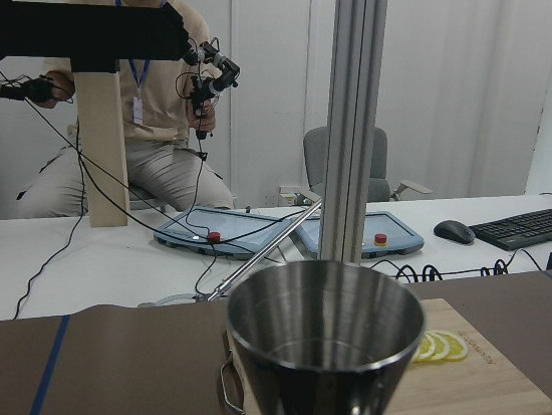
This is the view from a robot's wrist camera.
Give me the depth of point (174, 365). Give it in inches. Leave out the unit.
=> 22.2
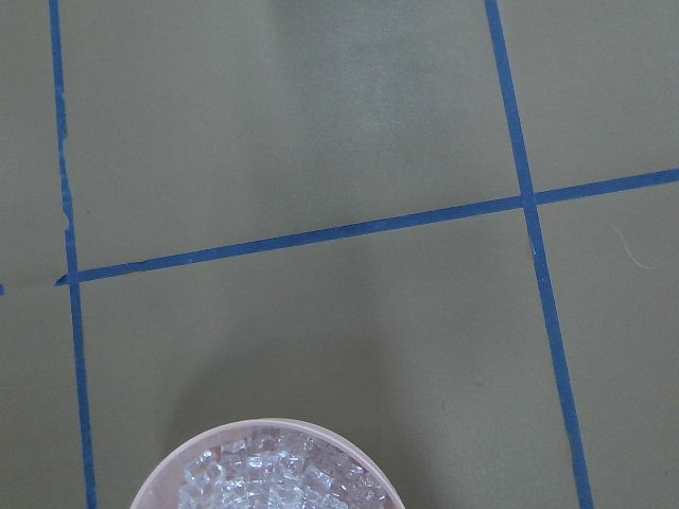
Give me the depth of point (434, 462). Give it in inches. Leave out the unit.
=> 15.3
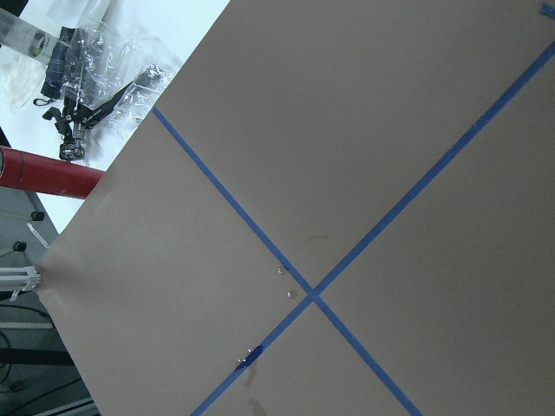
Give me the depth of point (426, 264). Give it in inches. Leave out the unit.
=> 17.4
